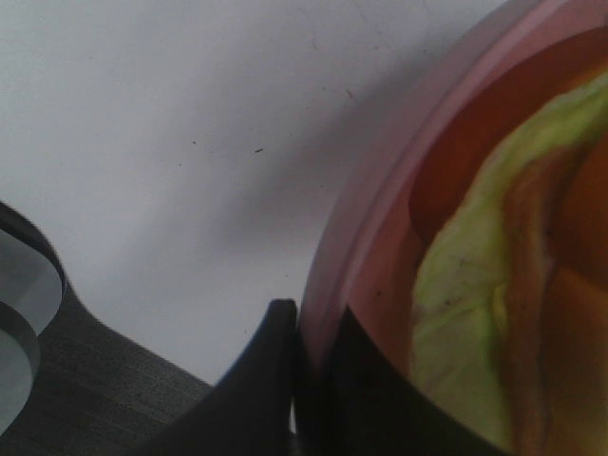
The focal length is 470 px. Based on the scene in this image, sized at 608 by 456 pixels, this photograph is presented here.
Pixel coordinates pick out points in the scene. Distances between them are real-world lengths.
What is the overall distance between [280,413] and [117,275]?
17.5 cm

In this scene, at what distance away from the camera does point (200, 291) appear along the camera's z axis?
0.783 feet

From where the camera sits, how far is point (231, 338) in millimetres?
250

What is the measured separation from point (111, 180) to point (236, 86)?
2.75 inches

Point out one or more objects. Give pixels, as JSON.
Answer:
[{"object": "pink plate", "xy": [380, 180]}, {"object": "sandwich", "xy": [475, 285]}]

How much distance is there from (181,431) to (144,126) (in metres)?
0.170

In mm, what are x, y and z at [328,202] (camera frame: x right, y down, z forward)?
(13, -3, 249)

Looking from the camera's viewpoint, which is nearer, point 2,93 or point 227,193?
point 2,93

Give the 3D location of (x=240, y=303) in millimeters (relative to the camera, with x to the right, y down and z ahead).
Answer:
(-33, 49, 247)

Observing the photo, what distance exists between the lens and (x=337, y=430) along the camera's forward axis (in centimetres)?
7.7

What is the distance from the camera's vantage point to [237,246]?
23.9cm

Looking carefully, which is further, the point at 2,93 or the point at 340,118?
the point at 340,118

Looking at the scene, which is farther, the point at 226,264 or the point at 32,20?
the point at 226,264

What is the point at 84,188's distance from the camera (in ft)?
0.689

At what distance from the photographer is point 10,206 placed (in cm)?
20.5

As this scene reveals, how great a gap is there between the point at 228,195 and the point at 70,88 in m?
0.081

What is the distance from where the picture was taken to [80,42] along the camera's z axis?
0.641 ft

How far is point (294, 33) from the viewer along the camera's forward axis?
0.728 ft
